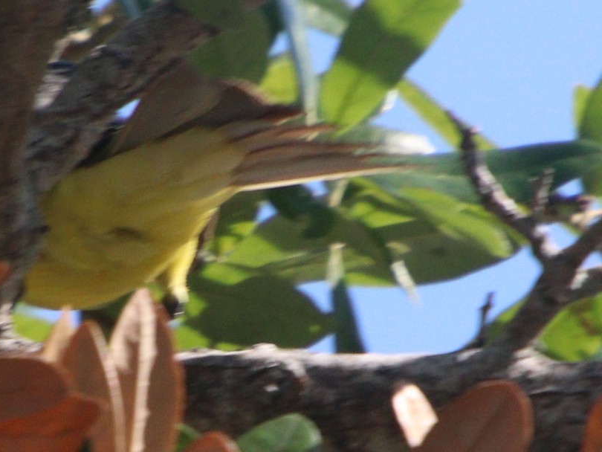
**Question:** How far away from the viewer does the thin twig at (499,197) sit?
**Answer:** 59.6cm

